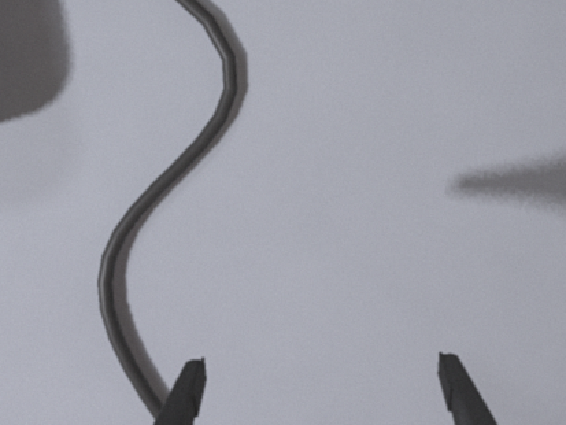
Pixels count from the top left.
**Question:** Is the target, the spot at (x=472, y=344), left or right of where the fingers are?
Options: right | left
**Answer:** right

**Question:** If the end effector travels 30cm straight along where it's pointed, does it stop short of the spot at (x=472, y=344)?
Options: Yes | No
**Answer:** No

